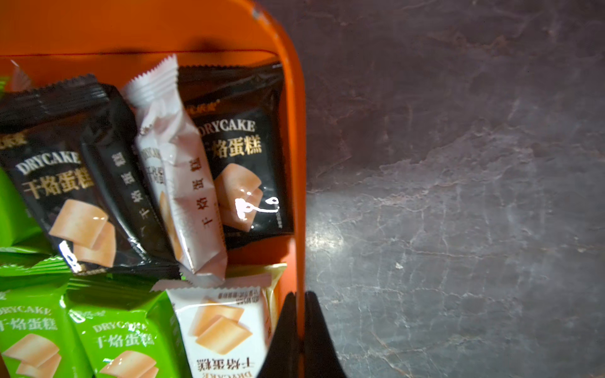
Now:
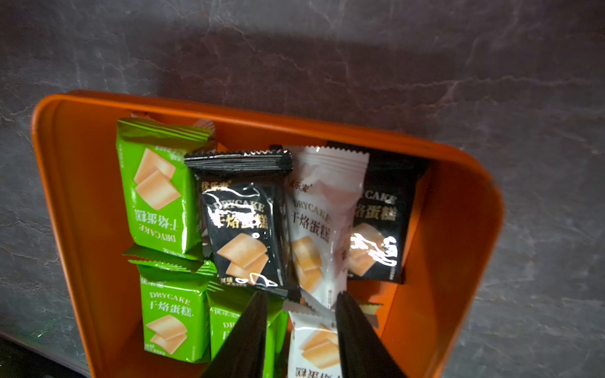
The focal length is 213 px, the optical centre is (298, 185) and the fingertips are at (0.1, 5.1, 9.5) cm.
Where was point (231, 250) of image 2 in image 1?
[65, 226]
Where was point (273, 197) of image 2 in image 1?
[87, 141]
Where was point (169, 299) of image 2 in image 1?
[22, 313]
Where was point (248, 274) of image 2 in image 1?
[102, 254]
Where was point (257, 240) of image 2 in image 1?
[91, 204]
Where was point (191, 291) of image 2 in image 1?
[48, 296]
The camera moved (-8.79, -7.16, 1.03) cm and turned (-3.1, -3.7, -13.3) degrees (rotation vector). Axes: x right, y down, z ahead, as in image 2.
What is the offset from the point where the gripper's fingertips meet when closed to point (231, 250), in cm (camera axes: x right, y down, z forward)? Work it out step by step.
Match in image 1: (65, 226)
Lens distortion: small
Without the rotation = (65, 226) rotated by (3.1, 3.7, 13.3) degrees = (92, 163)
Shift in x = 92 - 231 = -139 px
Pixels from centre = 92 - 298 = -206 px
Depth = (focal length · move right - pixels from centre · move ahead) / shift = (213 · (-8.79) - (-206) · 1.03) / (-139) = (-1872.27 - (-212.18)) / (-139) = -1660.09 / (-139) = 11.9 cm
Right of the camera ≈ -3.8 cm
Down from the camera ≈ 3.4 cm
From the fingertips = (right, down, depth) - fingertips = (-3.8, 3.4, 11.9) - (0.1, 5.1, 9.5) = (-3.9, -1.7, 2.4) cm
Between the fingers? no
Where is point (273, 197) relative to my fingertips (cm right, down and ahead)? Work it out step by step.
Match in image 1: (87, 141)
Lens distortion: small
Without the rotation = (87, 141) rotated by (3.1, 3.7, 13.3) degrees = (125, 88)
Shift in x = 125 - 273 = -148 px
Pixels from centre = 125 - 298 = -173 px
Depth = (focal length · move right - pixels from centre · move ahead) / shift = (213 · (-8.79) - (-173) · 1.03) / (-148) = (-1872.27 - (-178.19)) / (-148) = -1694.08 / (-148) = 11.4 cm
Right of the camera = (x - centre x) · depth / focal length = (273 - 298) · 11.4 / 213 = -1.3 cm
Down from the camera = (y - centre y) · depth / focal length = (197 - 185) · 11.4 / 213 = 0.6 cm
From the fingertips = (right, down, depth) - fingertips = (-1.3, 0.6, 11.4) - (0.1, 5.1, 9.5) = (-1.4, -4.5, 1.9) cm
Between the fingers? no
